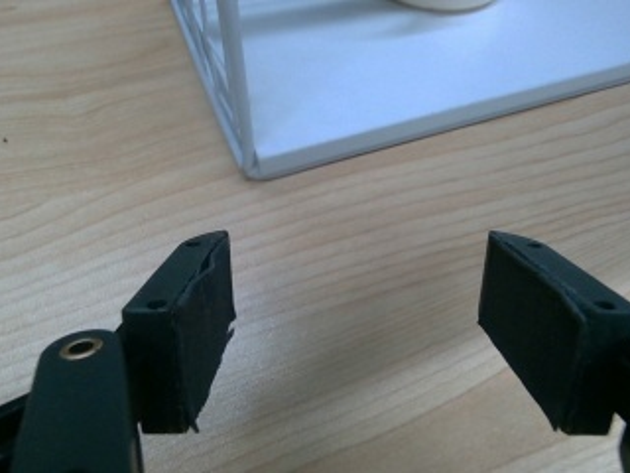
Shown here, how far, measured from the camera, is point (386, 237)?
0.528ft

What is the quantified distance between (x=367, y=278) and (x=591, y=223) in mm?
95

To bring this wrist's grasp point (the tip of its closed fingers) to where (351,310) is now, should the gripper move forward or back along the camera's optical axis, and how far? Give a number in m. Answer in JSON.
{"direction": "forward", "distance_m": 0.031}

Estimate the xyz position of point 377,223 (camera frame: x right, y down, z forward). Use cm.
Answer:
(2.4, -0.5, 16.4)

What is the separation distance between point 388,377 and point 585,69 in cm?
17.5

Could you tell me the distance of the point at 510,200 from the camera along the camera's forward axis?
174 mm

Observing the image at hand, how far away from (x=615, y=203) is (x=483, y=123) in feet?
0.21

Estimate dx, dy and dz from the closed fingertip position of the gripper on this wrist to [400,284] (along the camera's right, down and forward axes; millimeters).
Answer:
(20, 10, 38)

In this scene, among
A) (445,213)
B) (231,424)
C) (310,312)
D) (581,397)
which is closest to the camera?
(581,397)

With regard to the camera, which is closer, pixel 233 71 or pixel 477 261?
pixel 233 71

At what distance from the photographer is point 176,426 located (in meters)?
0.07

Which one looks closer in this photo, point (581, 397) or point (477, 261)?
point (581, 397)

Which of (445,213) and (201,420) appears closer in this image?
(201,420)

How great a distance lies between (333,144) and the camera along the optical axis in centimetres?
17.0

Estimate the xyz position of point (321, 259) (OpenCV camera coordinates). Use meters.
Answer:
(0.003, 0.008, 0.154)

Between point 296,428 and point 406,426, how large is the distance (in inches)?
1.26

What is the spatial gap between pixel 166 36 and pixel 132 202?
115mm

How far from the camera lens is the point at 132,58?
8.50 inches

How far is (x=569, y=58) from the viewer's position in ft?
0.67

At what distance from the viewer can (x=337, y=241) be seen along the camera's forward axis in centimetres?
15.9

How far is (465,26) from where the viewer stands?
8.49 inches

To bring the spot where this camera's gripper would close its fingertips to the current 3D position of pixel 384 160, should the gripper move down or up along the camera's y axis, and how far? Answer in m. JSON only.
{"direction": "up", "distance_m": 0.039}

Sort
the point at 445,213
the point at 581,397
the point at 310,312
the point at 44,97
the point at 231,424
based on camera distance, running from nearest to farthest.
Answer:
the point at 581,397 < the point at 231,424 < the point at 310,312 < the point at 445,213 < the point at 44,97

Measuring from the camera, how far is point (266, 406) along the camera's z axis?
12.5cm

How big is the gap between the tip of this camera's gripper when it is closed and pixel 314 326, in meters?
0.04

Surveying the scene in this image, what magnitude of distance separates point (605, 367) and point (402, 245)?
9.4cm

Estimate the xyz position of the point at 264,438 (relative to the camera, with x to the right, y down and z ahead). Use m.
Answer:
(-0.014, 0.057, 0.120)
